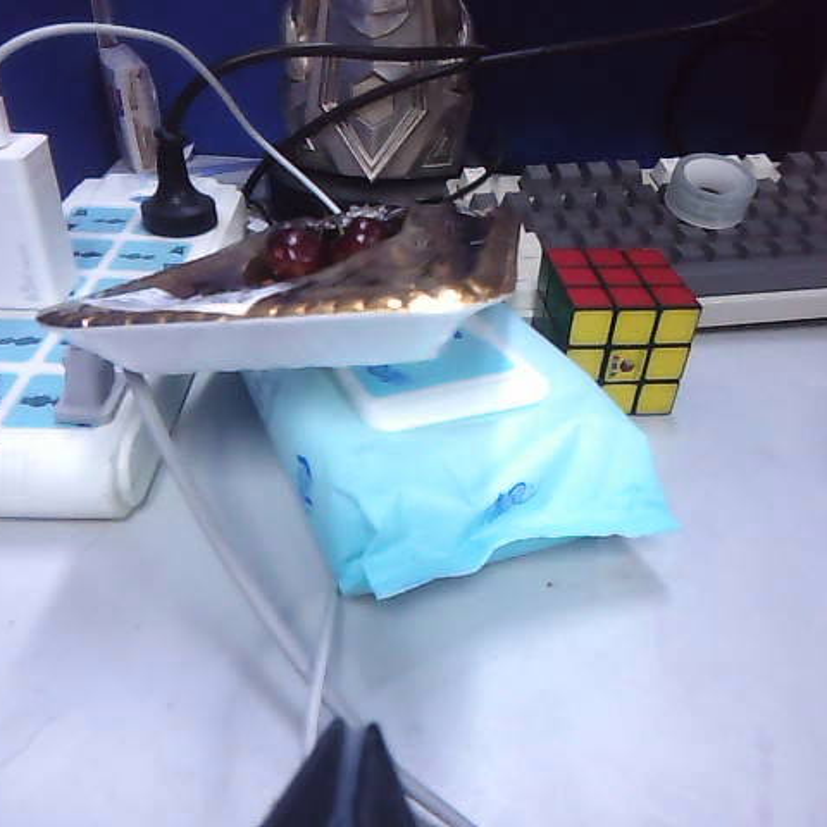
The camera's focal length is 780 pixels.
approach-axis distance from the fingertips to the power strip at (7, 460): 6.4 in.
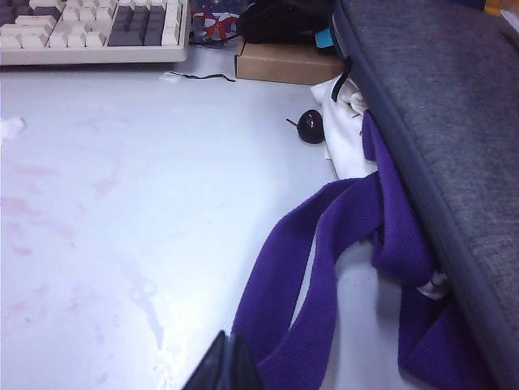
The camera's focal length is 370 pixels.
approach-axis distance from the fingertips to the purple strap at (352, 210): 4.9 in.
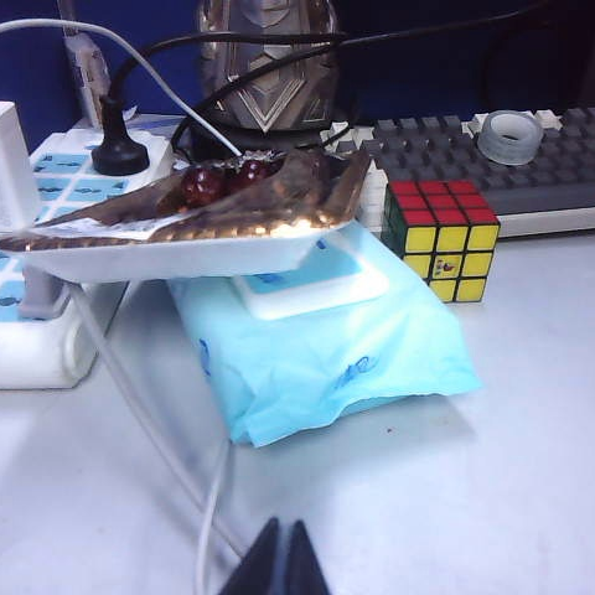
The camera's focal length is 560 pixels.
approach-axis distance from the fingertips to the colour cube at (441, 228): 9.2 in.
